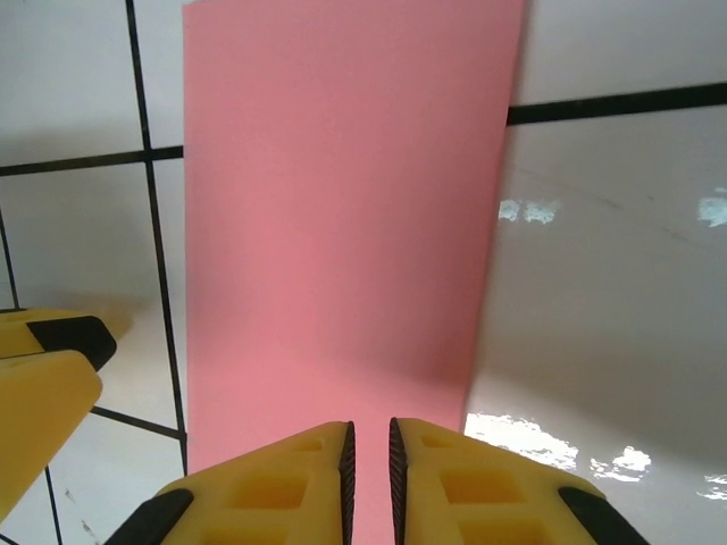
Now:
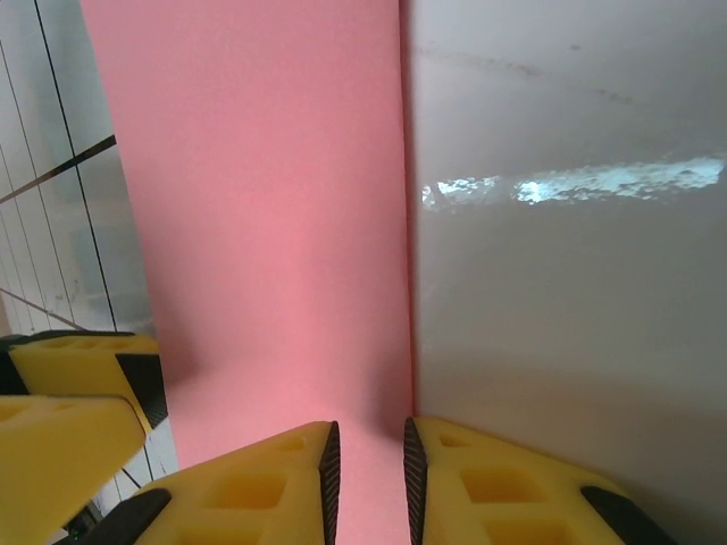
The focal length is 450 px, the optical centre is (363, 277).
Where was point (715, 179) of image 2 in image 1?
out of view
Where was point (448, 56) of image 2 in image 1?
[545, 179]
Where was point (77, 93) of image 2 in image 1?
[18, 101]
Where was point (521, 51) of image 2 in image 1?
[608, 190]
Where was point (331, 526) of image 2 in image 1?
on the gripper
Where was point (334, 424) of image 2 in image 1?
on the gripper
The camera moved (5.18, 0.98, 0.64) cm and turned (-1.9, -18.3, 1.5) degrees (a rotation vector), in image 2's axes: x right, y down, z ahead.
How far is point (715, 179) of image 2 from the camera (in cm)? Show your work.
In image 1: out of view, so can't triangulate
Depth by eye: about 5.1 cm
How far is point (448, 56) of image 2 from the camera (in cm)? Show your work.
In image 1: (545, 179)
Lens distortion: small
With the camera's turn undone = (545, 179) rotated by (1.9, 18.3, -1.5) degrees = (744, 132)
Disparity in x = 744 - 448 = 296 px
Pixels from centre = 744 - 363 = 381 px
Depth = (focal length * move right - pixels from centre * move ahead) / disparity = (450 * 5.18 - 381 * 0.64) / 296 = (2331 - 243.84) / 296 = 2087.16 / 296 = 7.1 cm
